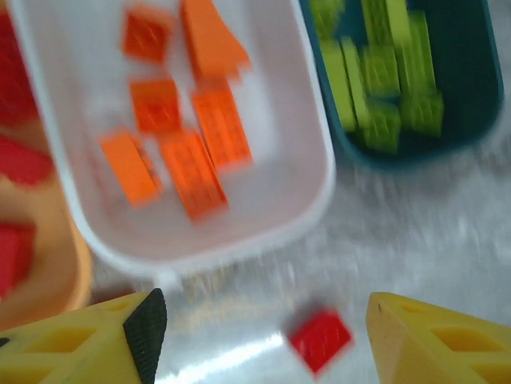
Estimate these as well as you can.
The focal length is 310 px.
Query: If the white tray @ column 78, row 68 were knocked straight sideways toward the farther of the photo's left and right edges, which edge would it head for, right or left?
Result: Right
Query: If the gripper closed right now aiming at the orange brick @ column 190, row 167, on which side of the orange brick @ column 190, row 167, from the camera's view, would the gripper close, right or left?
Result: Right
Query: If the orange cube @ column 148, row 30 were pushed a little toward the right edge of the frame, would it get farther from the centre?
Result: No
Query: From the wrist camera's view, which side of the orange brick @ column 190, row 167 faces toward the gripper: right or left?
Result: Right
